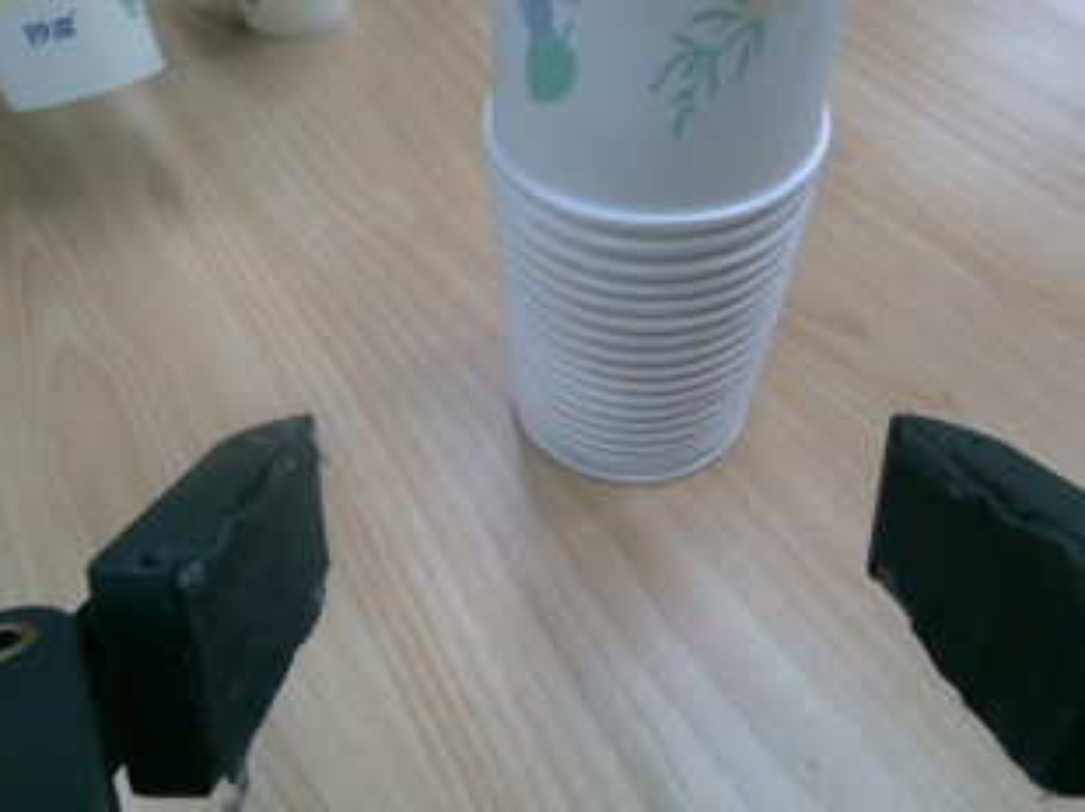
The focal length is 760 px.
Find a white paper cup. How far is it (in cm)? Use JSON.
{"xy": [61, 50], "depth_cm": 23.8}
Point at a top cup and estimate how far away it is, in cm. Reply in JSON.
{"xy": [659, 96], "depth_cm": 12.4}
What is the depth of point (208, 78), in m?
0.351
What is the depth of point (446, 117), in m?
0.325
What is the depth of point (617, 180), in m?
0.137
